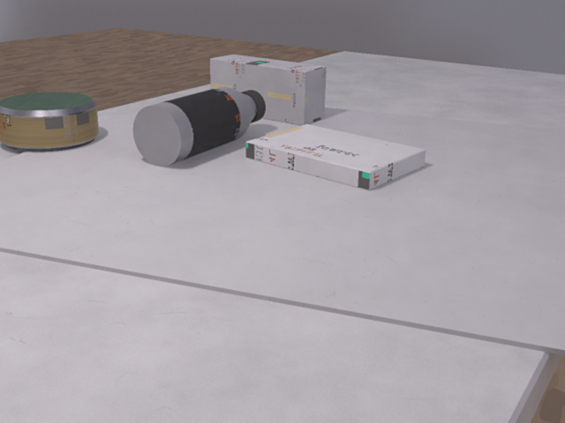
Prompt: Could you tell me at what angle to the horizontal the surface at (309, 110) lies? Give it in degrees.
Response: 90°

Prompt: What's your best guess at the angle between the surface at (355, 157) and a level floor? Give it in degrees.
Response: 0°

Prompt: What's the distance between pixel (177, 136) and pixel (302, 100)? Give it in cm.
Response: 18.1 cm

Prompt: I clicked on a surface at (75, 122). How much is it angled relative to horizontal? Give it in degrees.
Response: 90°

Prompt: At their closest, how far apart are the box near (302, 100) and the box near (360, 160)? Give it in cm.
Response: 4.8 cm

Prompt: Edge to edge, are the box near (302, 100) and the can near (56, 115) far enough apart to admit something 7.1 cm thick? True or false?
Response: true

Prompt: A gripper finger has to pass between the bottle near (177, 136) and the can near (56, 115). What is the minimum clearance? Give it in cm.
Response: 6.2 cm

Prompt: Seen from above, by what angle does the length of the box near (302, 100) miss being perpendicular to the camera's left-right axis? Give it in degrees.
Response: 56°

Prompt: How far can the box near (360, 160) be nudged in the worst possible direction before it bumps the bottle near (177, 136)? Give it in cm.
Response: 2.1 cm

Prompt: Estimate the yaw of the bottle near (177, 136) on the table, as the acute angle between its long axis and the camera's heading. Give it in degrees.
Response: 31°

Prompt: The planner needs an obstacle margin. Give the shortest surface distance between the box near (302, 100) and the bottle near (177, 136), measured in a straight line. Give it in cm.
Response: 4.6 cm

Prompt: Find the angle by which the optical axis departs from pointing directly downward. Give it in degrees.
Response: 69°

